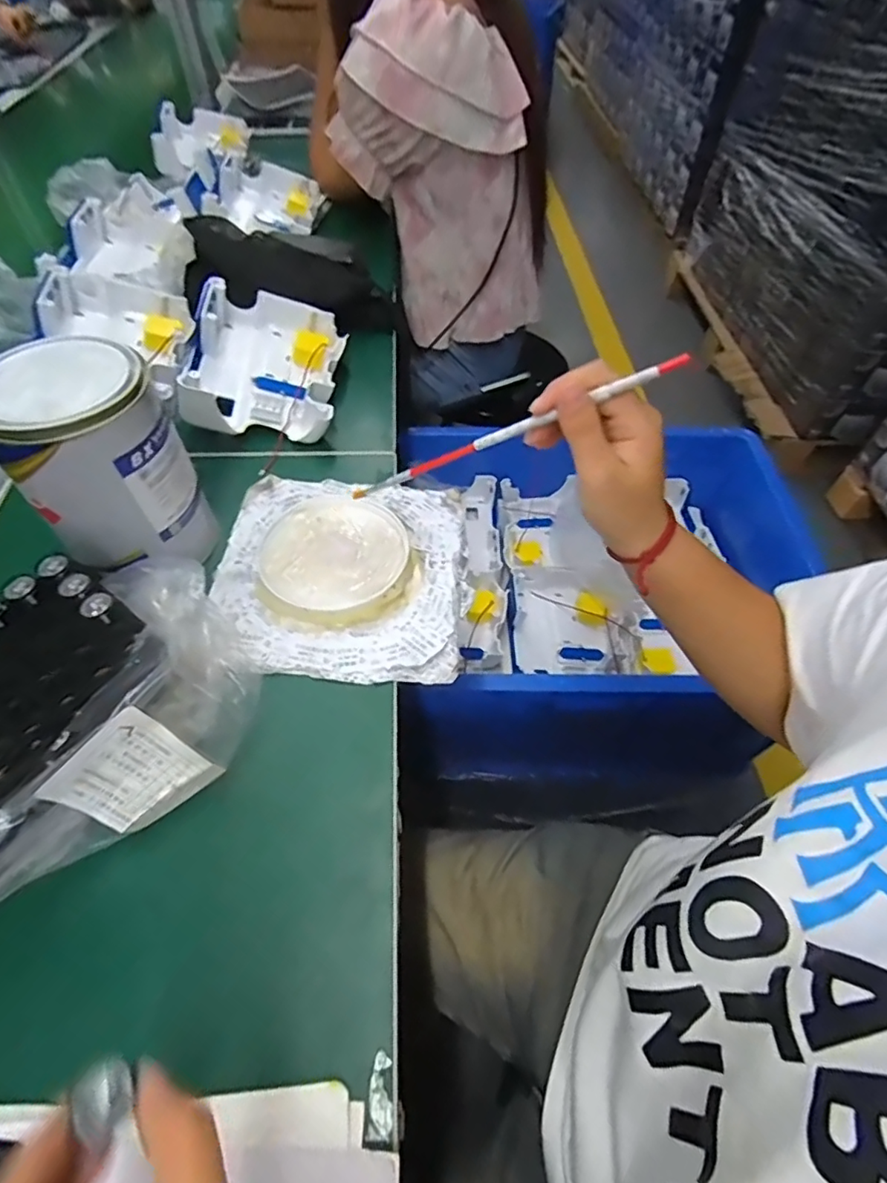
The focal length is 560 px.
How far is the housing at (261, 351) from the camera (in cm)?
56.9
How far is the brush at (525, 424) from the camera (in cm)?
35.2
